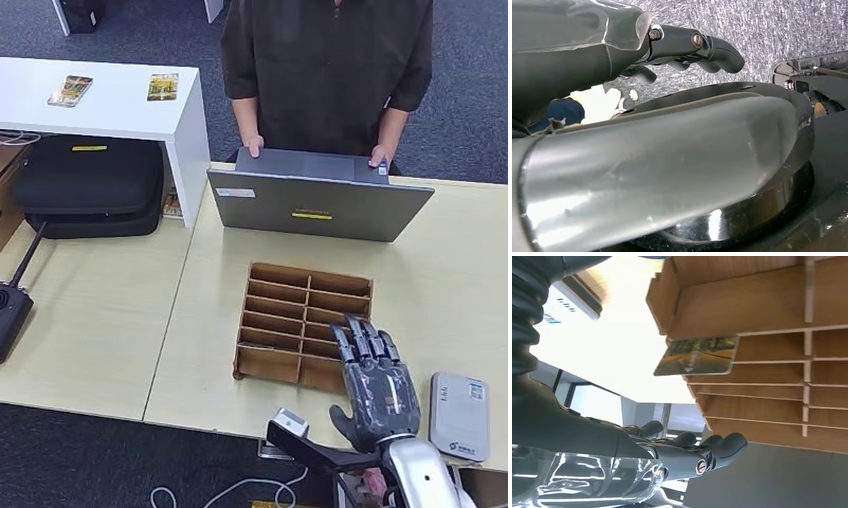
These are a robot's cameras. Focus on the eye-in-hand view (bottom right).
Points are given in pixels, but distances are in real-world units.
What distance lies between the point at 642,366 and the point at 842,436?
0.372m

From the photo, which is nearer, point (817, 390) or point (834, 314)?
point (834, 314)

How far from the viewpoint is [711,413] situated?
0.231 meters

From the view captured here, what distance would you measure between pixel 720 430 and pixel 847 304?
0.542ft

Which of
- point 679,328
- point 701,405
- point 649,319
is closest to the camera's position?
point 679,328

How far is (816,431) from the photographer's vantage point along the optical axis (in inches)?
8.09

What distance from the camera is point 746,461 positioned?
32.9 cm

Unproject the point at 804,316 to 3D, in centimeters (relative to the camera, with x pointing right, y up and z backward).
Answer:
(7.3, 3.8, -13.0)

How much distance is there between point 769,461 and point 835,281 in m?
0.257

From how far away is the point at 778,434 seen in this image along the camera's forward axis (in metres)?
0.220

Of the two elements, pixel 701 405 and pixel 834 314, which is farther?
pixel 701 405

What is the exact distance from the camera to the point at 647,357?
435 mm

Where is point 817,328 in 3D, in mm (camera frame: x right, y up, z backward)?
(78, 30, -125)

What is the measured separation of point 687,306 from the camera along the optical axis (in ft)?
0.576

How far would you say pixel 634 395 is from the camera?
0.741 meters

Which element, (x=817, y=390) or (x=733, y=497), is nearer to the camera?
(x=817, y=390)

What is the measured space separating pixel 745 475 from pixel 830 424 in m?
0.175

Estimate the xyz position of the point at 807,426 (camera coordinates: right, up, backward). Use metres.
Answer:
(0.112, -0.039, -0.191)

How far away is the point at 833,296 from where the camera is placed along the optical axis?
127mm

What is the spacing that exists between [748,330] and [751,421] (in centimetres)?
12.3

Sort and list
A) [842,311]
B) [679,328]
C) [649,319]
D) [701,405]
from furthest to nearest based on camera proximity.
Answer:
[649,319], [701,405], [679,328], [842,311]

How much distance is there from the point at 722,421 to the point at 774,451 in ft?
0.417

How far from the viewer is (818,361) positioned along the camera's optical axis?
0.530 ft
